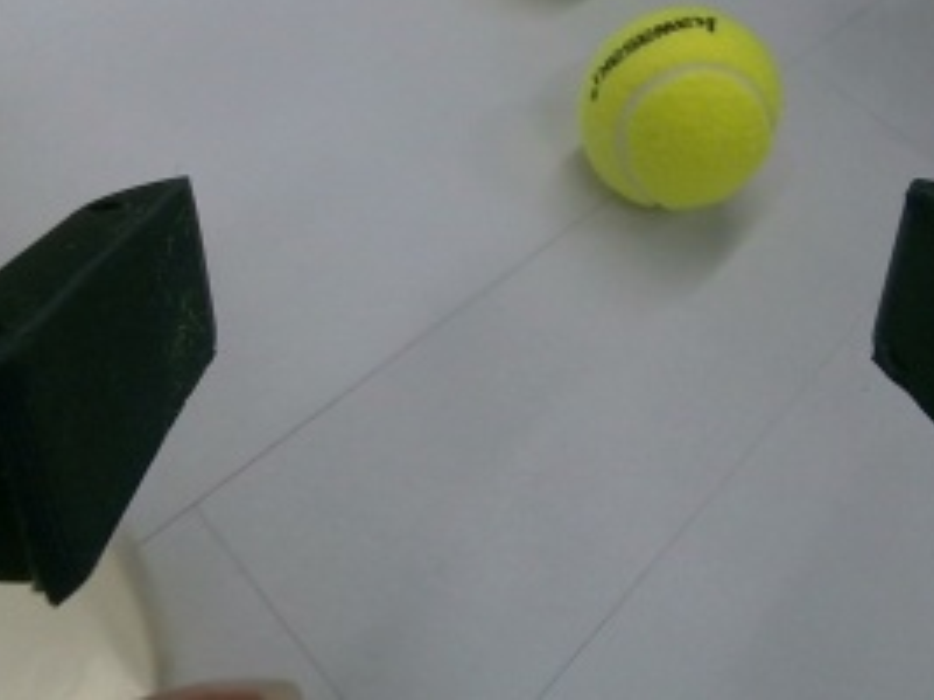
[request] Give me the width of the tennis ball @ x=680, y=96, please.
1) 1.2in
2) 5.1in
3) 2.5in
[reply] 3
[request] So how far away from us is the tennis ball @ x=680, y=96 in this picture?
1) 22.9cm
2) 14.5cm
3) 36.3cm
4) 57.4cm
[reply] 1
